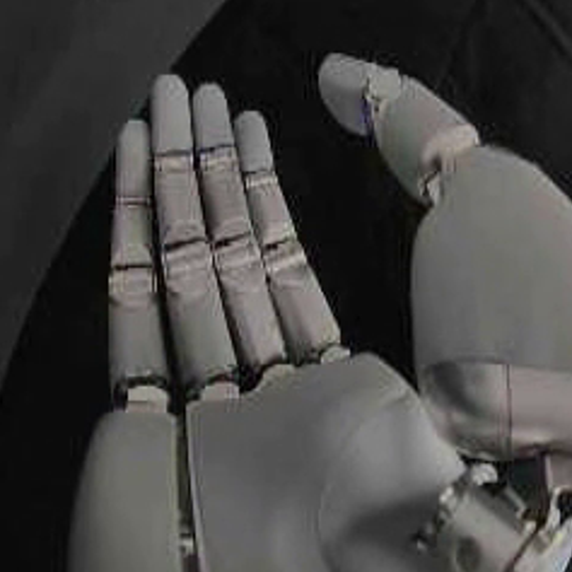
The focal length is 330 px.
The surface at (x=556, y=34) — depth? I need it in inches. ~21.7 inches
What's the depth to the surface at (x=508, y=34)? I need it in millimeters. ~543 millimeters
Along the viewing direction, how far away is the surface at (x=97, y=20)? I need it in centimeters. ~13.5 centimeters
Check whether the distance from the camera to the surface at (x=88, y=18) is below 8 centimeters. No
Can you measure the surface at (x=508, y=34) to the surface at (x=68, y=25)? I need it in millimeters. ~855 millimeters
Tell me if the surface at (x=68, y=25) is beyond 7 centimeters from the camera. Yes
